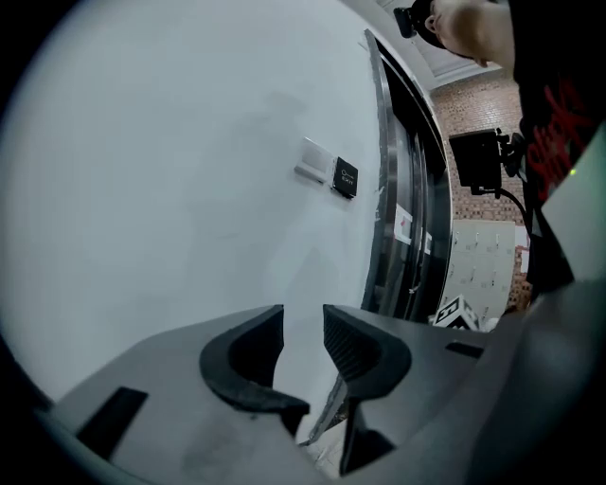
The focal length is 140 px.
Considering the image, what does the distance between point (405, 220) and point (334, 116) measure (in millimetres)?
978

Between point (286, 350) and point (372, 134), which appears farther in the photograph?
point (372, 134)

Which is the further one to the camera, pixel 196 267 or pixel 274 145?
pixel 274 145

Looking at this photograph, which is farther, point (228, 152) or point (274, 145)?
point (274, 145)

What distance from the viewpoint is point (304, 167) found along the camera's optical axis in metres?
0.299

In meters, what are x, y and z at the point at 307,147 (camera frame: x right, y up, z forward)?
(0.007, 0.219, 0.299)

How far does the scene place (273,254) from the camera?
0.898 ft

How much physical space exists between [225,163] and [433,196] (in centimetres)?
227.2

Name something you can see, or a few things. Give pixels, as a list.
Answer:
- thin pale shaft (328, 418)

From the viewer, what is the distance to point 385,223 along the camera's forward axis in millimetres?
414

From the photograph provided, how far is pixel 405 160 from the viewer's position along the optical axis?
0.996 meters

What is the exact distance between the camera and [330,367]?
1.298ft

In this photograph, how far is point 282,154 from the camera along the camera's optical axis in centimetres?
27.0

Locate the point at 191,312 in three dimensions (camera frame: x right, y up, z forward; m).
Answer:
(-0.196, -0.124, 0.195)

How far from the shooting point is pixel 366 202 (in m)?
0.418

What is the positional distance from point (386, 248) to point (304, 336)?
0.356 m

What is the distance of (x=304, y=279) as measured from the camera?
0.316 m

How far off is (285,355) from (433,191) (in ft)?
7.625
